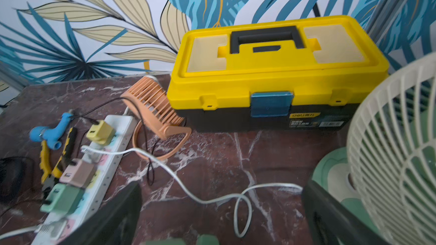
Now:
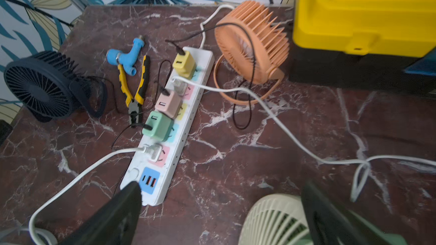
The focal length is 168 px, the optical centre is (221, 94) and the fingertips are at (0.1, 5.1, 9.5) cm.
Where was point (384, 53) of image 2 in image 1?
[227, 107]
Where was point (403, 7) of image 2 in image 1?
[219, 79]
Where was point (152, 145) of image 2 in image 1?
[56, 221]
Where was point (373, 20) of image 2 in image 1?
[207, 87]
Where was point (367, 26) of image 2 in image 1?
[207, 91]
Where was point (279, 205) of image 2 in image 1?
out of view
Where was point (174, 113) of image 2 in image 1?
[84, 181]
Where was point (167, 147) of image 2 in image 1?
[73, 220]
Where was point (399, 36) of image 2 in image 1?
[227, 96]
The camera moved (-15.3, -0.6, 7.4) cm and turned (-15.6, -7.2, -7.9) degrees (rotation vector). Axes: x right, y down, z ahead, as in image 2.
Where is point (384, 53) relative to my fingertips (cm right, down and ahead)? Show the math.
In image 1: (227, 107)
Lens distortion: small
Corrected for the turn = (227, 107) rotated by (15.6, 7.2, 7.9) degrees = (250, 63)
Disparity in x = 250 - 384 = -134 px
Pixels from centre = 250 - 221 = 29 px
Depth = (focal length * move right - pixels from centre * move ahead) / disparity = (168 * (-15.3) - 29 * 7.4) / (-134) = (-2570.4 - 214.6) / (-134) = -2785 / (-134) = 20.8 cm
Right of the camera ≈ 20.4 cm
Down from the camera ≈ -4.7 cm
From the fingertips = (right, down, depth) - fingertips = (20.4, -4.7, 20.8) - (0.1, 5.1, 9.5) = (20.3, -9.8, 11.3) cm
If I closed now, would that point be between the fingertips? no
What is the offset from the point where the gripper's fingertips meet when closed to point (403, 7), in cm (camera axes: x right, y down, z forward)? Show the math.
In image 1: (219, 79)
Lens distortion: small
Corrected for the turn = (219, 79) rotated by (15.6, 7.2, 7.9) degrees = (246, 32)
Disparity in x = 246 - 403 = -157 px
Pixels from centre = 246 - 221 = 25 px
Depth = (focal length * move right - pixels from centre * move ahead) / disparity = (168 * (-15.3) - 25 * 7.4) / (-157) = (-2570.4 - 185) / (-157) = -2755.4 / (-157) = 17.6 cm
Right of the camera ≈ 19.2 cm
Down from the camera ≈ -8.5 cm
From the fingertips = (right, down, depth) - fingertips = (19.2, -8.5, 17.6) - (0.1, 5.1, 9.5) = (19.1, -13.6, 8.1) cm
If I closed now, would that point be between the fingertips? no
